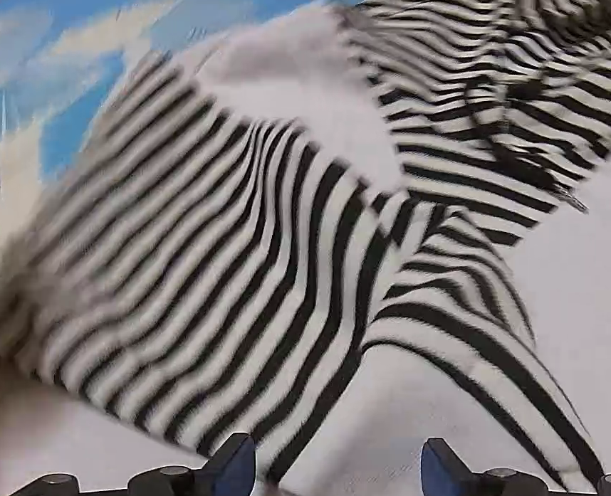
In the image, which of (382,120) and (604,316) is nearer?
(604,316)

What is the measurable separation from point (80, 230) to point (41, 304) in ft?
0.149

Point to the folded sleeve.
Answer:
(216, 271)

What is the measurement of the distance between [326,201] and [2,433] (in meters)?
0.195

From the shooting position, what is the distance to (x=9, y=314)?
10.06 inches

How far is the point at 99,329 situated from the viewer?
243 millimetres

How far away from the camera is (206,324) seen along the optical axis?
23.7 cm

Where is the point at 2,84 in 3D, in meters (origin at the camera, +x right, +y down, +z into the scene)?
(-0.321, -0.184, 0.485)

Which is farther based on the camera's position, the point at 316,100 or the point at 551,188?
the point at 316,100

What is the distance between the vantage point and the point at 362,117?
326mm

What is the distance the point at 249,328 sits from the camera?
23.0 cm

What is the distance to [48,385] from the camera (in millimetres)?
233

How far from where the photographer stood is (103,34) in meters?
0.509

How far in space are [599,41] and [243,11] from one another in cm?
31.9

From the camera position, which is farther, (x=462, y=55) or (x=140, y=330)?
(x=462, y=55)

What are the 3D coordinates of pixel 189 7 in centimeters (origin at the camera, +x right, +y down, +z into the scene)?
(-12.3, -25.6, 51.3)

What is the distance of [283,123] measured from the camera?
1.084 feet
